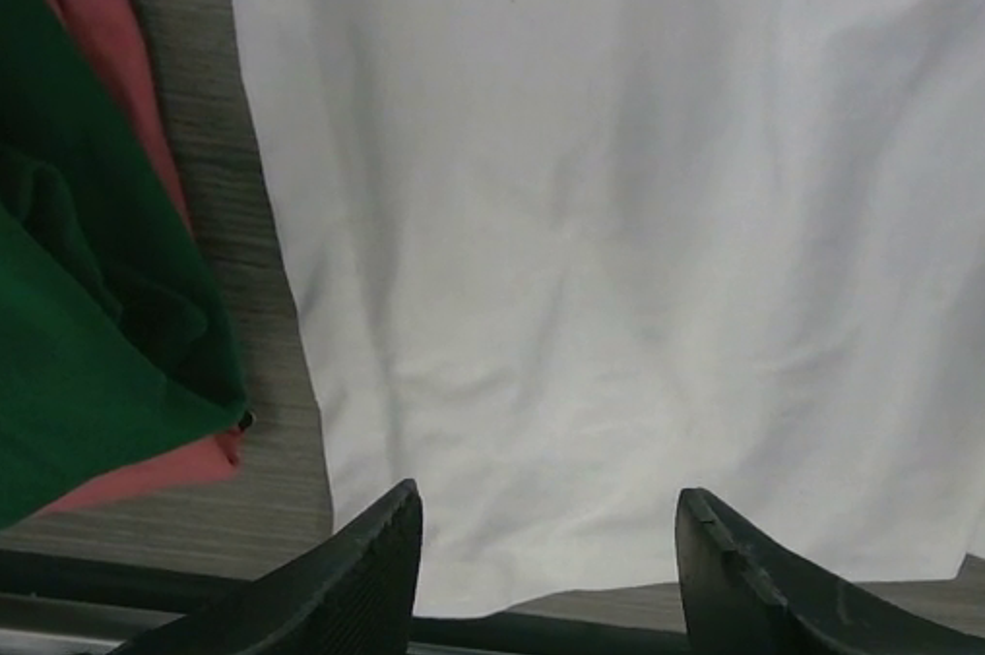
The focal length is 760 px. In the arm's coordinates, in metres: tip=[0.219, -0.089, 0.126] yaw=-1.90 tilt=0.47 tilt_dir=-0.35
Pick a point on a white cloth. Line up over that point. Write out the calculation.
White cloth: at (650, 218)
Going straight down, the gripper lands at: (554, 325)
Offset right in the image ≈ 0.030 m
Offset up in the image ≈ 0.036 m
Image right, in the arm's axes = (cos(yaw), sin(yaw)) = (cos(-1.90), sin(-1.90)) = (-0.323, -0.946)
Image up, in the arm's axes = (-sin(yaw), cos(yaw)) = (0.946, -0.323)
Move = offset right * image right + offset up * image up = 0.030 * (-0.323, -0.946) + 0.036 * (0.946, -0.323) = (0.024, -0.040) m
New position = tip + move = (0.219, -0.089) + (0.024, -0.040) = (0.243, -0.129) m
Length of the move = sqrt(0.024^2 + (-0.040)^2) = 0.047 m
Lined up before moving (within 0.02 m)? 0.047 >= 0.02, so no
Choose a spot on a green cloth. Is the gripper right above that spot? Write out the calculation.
Green cloth: at (94, 353)
Going straight down, the gripper lands at: (554, 325)
Offset right in the image ≈ -0.109 m
Offset up in the image ≈ 0.017 m, ignoring height (the point only appears below the landing spot because of the viewpoint)
Image right, in the arm's axes = (cos(yaw), sin(yaw)) = (cos(-1.90), sin(-1.90)) = (-0.323, -0.946)
Image up, in the arm's axes = (-sin(yaw), cos(yaw)) = (0.946, -0.323)
Move = offset right * image right + offset up * image up = -0.109 * (-0.323, -0.946) + 0.017 * (0.946, -0.323) = (0.051, 0.098) m
New position = tip + move = (0.219, -0.089) + (0.051, 0.098) = (0.270, 0.009) m
Length of the move = sqrt(0.051^2 + 0.098^2) = 0.110 m
Lined up (within 0.02 m)? 0.110 >= 0.02, so no
